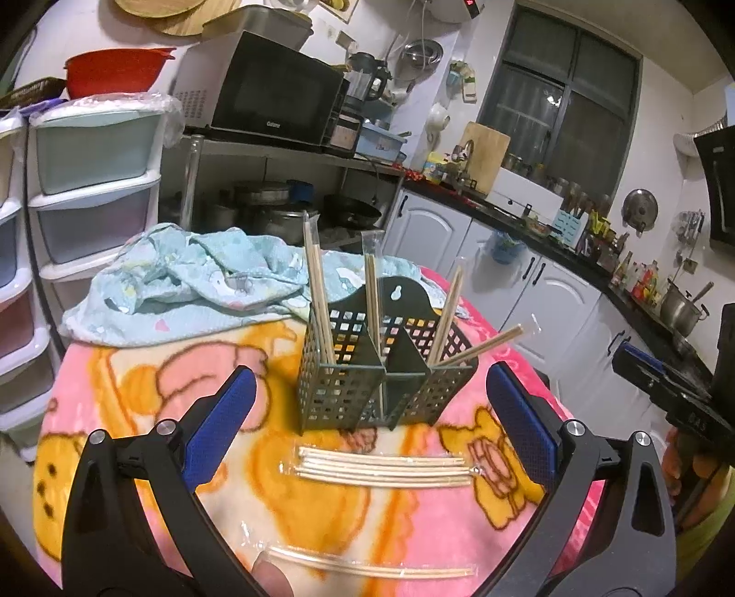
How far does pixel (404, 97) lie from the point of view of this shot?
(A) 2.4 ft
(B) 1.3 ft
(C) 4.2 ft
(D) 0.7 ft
(C) 4.2 ft

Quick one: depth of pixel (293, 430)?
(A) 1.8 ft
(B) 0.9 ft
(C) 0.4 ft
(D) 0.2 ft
(B) 0.9 ft

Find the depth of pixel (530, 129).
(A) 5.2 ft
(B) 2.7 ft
(A) 5.2 ft

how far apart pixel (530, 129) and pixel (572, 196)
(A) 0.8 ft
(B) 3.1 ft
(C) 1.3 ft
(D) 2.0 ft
(D) 2.0 ft

